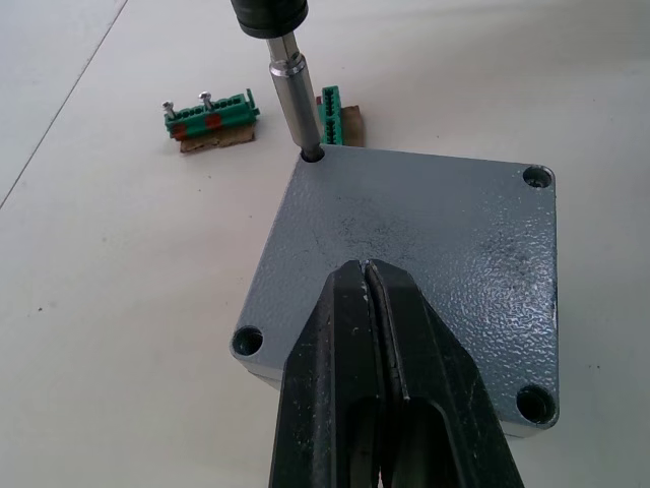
The distance from the camera to the lid at (416,259) is 96mm.
Pixel (543,297) has a depth from the camera of 90mm.
Pixel (316,146) lies at roughly 111mm from the camera.
